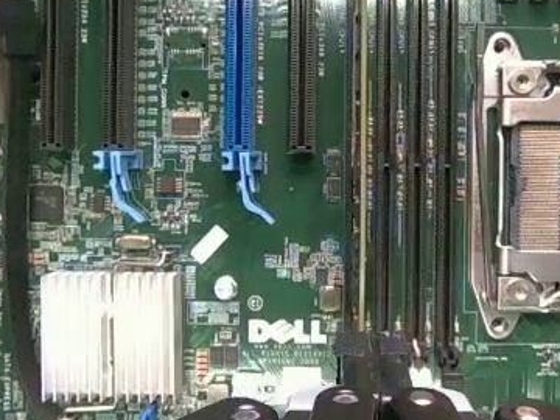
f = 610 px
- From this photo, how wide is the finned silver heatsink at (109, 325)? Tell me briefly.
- About 4.5 centimetres across.
